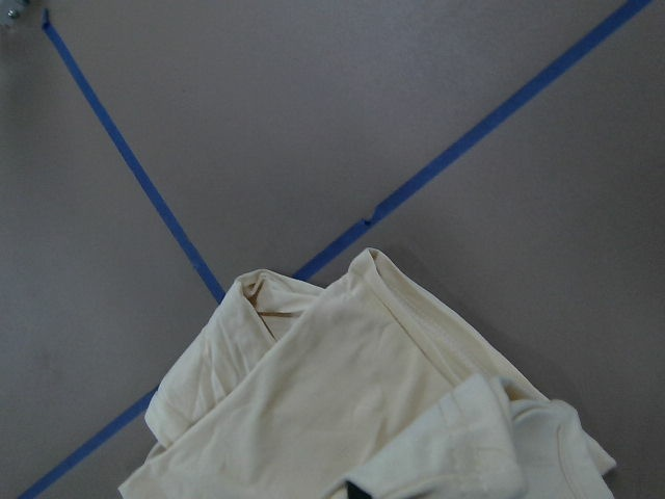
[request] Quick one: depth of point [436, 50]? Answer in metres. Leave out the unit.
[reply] 0.337
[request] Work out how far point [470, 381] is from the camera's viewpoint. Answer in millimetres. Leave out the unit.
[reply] 253
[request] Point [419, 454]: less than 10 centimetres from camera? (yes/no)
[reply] no
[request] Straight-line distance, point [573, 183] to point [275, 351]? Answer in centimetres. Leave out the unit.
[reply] 22.9
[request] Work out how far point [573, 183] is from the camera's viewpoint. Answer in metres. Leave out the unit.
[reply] 0.304
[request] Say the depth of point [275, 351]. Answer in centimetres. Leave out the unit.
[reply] 34.5
